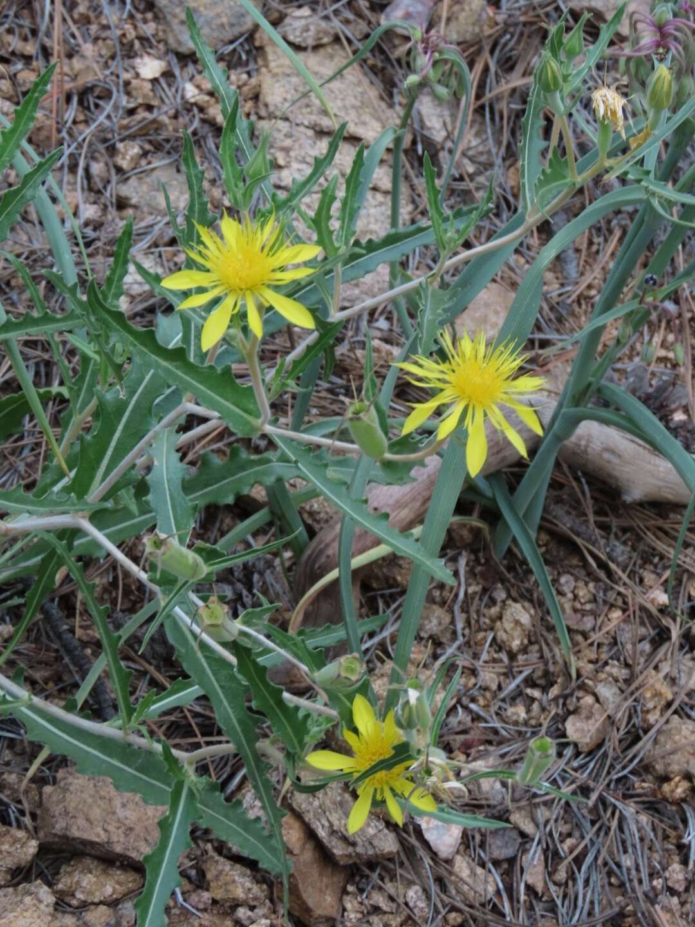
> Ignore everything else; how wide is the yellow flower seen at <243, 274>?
My estimate is 5.0 centimetres.
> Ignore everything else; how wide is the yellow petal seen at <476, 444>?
My estimate is 0.7 centimetres.
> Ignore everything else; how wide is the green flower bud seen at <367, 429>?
My estimate is 0.9 centimetres.
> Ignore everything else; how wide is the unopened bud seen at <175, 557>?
My estimate is 0.8 centimetres.
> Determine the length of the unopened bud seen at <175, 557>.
Looks like 2.0 centimetres.
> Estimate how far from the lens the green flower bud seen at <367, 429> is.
Somewhere near 40.8 centimetres.
